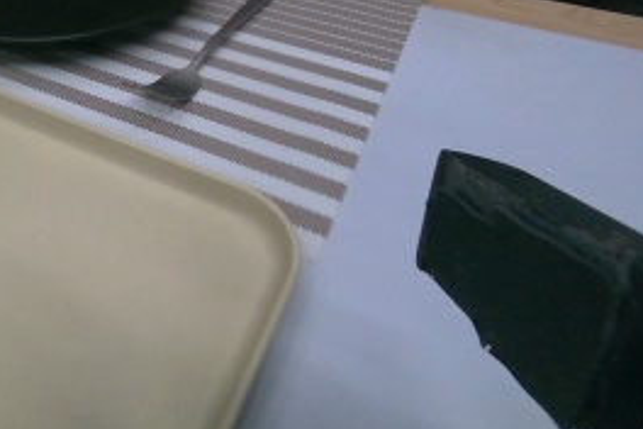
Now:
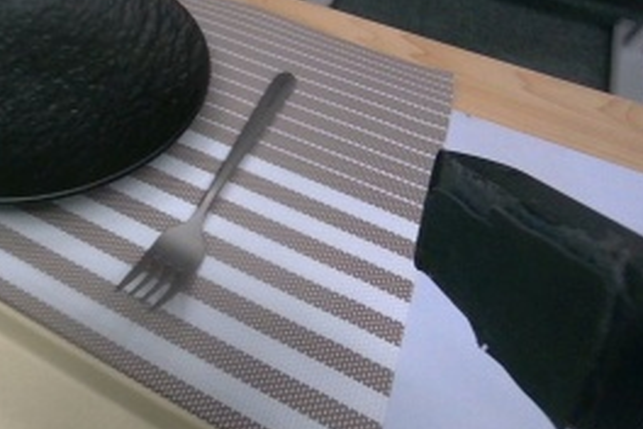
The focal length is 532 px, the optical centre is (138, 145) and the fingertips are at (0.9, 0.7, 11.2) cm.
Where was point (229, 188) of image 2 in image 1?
[220, 51]
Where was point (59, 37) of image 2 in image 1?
out of view
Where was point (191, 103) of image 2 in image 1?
out of view
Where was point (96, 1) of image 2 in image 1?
out of view
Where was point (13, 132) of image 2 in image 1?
[40, 15]
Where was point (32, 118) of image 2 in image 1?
[57, 7]
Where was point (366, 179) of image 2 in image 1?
[342, 45]
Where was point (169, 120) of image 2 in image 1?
out of view
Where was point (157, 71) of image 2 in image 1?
out of view
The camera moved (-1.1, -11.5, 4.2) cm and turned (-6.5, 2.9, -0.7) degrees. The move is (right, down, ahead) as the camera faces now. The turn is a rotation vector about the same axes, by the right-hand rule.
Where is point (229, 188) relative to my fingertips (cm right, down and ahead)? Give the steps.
In image 1: (220, 51)
Lens distortion: small
With the camera's turn undone = (220, 51) rotated by (6.5, -2.9, 0.7) degrees = (196, -11)
Disparity in y = -11 - 188 = -199 px
Pixels from centre = -11 - 145 = -156 px
Depth = (focal length * move down - pixels from centre * move ahead) / disparity = (532 * (-11.5) - (-156) * 4.2) / (-199) = (-6118 - (-655.2)) / (-199) = -5462.8 / (-199) = 27.5 cm
Right of the camera = (x - centre x) * depth / focal length = (229 - 138) * 27.5 / 532 = 4.7 cm
Down from the camera = (y - centre y) * depth / focal length = (188 - 145) * 27.5 / 532 = 2.2 cm
Offset = (right, down, depth) - fingertips = (4.7, 2.2, 27.5) - (0.9, 0.7, 11.2) = (3.8, 1.5, 16.3) cm
Would closing now pinch that exact spot? no
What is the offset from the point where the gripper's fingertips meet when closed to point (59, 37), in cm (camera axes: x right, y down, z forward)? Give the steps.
In image 1: out of view, so can't triangulate
Depth ~ 33.7 cm
Right of the camera = (x - centre x) * depth / focal length = (59 - 138) * 33.7 / 532 = -5.0 cm
Down from the camera = (y - centre y) * depth / focal length = (37 - 145) * 33.7 / 532 = -6.8 cm
Offset = (right, down, depth) - fingertips = (-5.0, -6.8, 33.7) - (0.9, 0.7, 11.2) = (-5.9, -7.5, 22.5) cm
Would closing now pinch that exact spot? no
